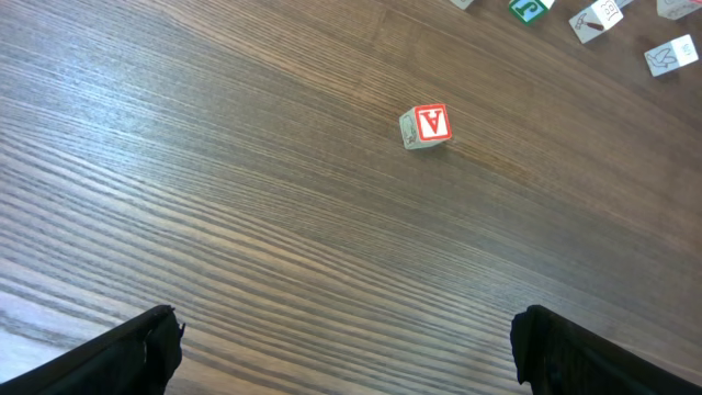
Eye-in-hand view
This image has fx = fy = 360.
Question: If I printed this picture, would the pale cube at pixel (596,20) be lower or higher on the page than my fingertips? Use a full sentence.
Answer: The pale cube at pixel (596,20) is higher in the picture.

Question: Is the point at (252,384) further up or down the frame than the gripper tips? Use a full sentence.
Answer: In the frame, the point at (252,384) appears further down.

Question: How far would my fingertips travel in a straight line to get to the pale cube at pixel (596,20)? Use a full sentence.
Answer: From the fingertips, the distance to the pale cube at pixel (596,20) comes to 0.42 metres.

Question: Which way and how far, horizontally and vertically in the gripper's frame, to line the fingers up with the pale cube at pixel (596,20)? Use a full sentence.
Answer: The in-plane displacement from the gripper axis to the pale cube at pixel (596,20) amounts to 0.25 metres right and 0.08 metres up.

